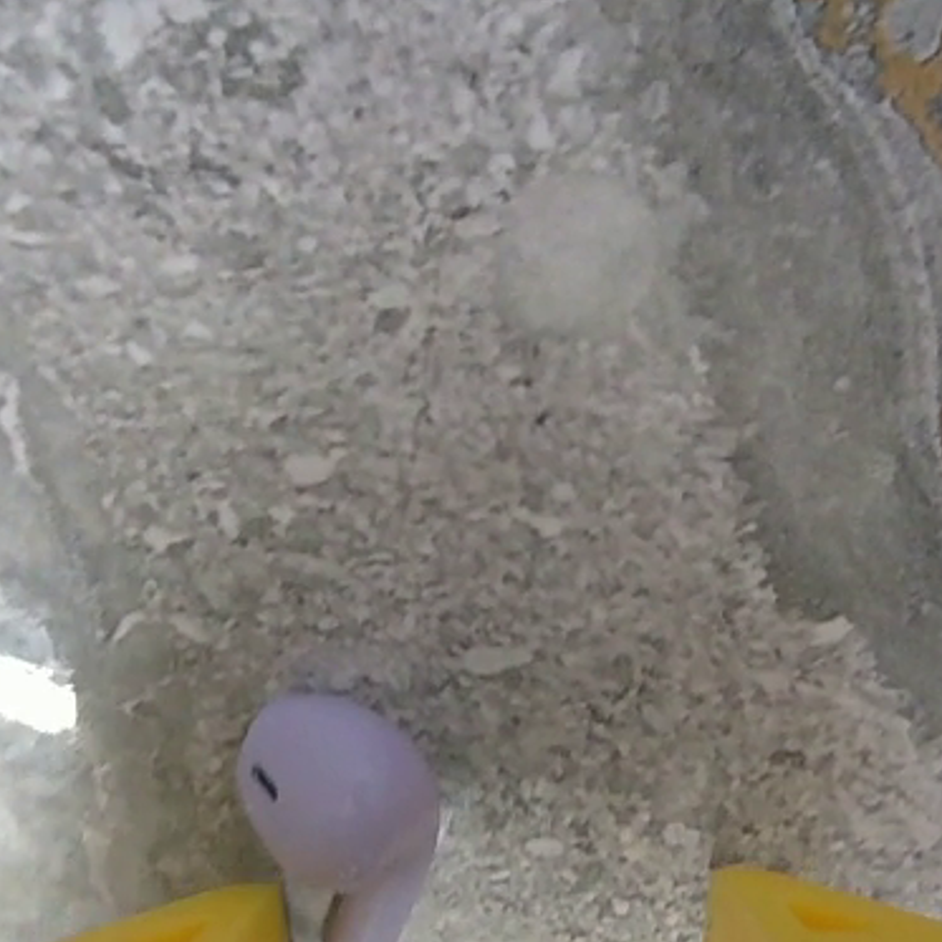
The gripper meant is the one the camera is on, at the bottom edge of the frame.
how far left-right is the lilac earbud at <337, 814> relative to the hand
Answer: Left: 13 mm.
